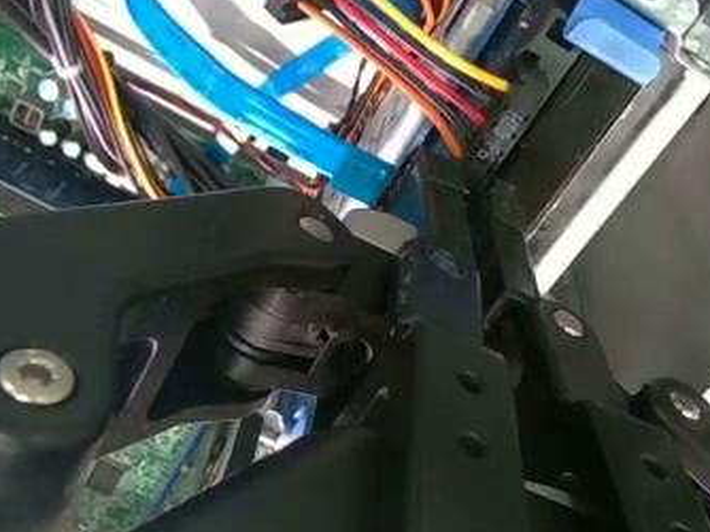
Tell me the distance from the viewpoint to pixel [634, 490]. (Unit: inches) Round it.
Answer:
4 inches.
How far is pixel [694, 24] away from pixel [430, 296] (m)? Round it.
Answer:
0.07 meters.
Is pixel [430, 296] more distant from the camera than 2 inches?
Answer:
Yes.
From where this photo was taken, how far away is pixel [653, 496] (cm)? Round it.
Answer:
9 centimeters.
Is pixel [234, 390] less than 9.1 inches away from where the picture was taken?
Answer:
Yes.
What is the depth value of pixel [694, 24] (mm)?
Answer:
141 millimeters.
